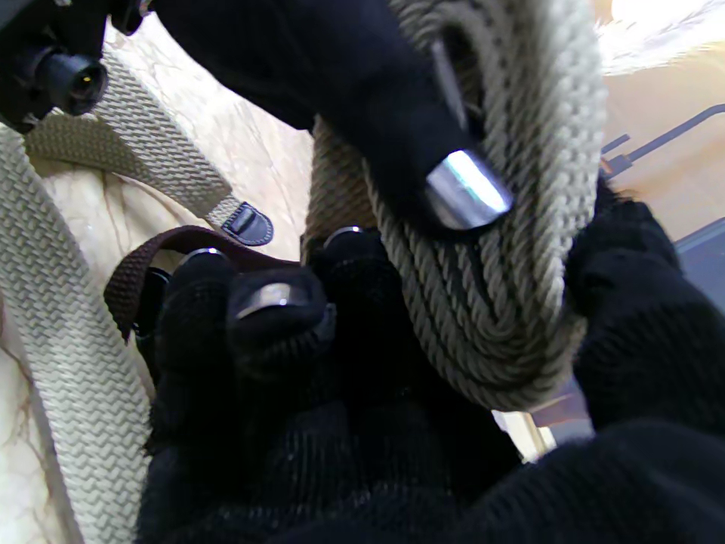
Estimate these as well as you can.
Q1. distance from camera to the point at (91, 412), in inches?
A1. Around 6in.

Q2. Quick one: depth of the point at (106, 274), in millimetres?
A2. Around 235mm.

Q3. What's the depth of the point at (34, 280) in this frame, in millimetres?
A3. Around 183mm.

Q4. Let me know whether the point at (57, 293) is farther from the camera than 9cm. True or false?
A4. True.

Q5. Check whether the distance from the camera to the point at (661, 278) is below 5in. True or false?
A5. True.

